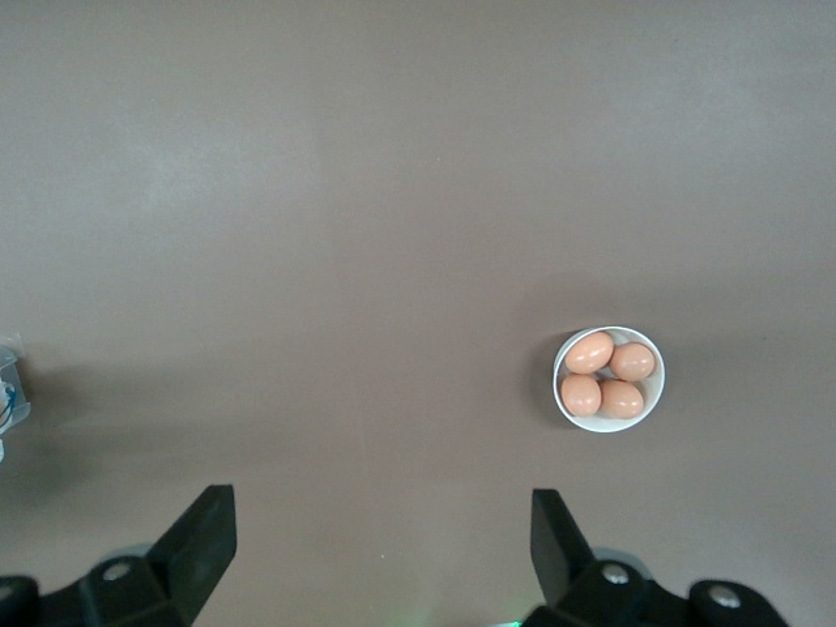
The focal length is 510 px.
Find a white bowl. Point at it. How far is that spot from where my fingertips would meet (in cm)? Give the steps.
Where the fingertips would meet: at (387, 499), depth ≈ 16.4 cm
White bowl: at (598, 423), depth ≈ 54.2 cm
Ahead = object depth - fingertip depth = 54.2 - 16.4 = 37.8 cm
Right of the fingertips ≈ 20.2 cm
Down from the fingertips ≈ 5.7 cm
Distance = √(ahead² + right² + down²) = √(37.8² + 20.2² + 5.7²) = 43.2 cm
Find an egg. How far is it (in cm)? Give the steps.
Position in the image: (591, 353)
Opposite edges: (566, 366), (612, 342)
Size in the image = √((612 - 566)² + (366 - 342)²) = 52 px
Physical size ≈ 5.6 cm
Distance = focal length × physical size / size in the image = 510 × 5.6 / 52 = 54.9 cm
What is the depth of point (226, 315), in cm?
56.5
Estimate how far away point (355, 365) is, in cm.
57.6
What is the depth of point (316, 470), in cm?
60.5
